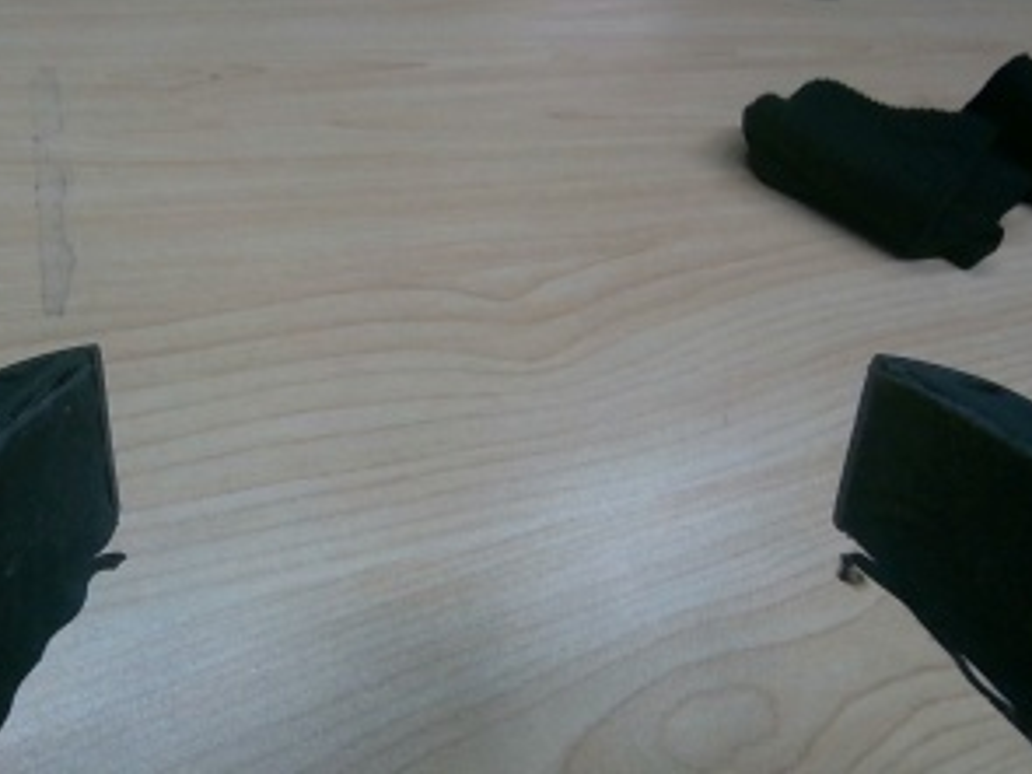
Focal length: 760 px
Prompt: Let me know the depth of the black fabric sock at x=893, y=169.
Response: Maybe 256 millimetres.

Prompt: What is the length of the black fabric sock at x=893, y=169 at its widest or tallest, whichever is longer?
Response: It comes to about 95 millimetres.

